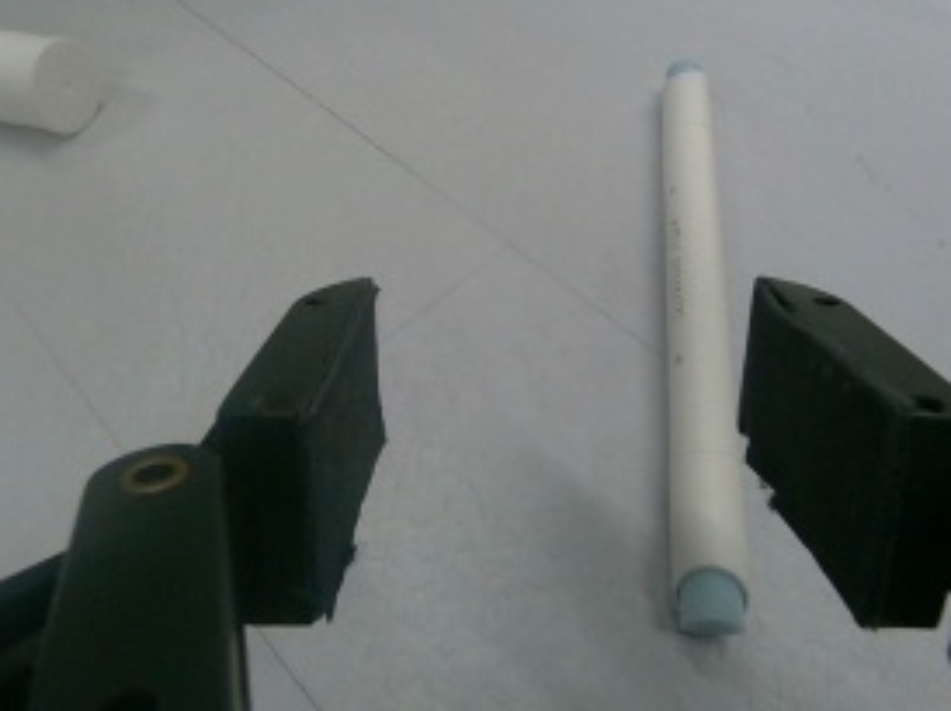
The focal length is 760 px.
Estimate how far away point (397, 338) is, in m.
0.16
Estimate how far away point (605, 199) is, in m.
0.19
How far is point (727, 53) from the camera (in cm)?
22.7
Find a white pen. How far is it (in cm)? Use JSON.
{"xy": [695, 331], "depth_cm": 15.3}
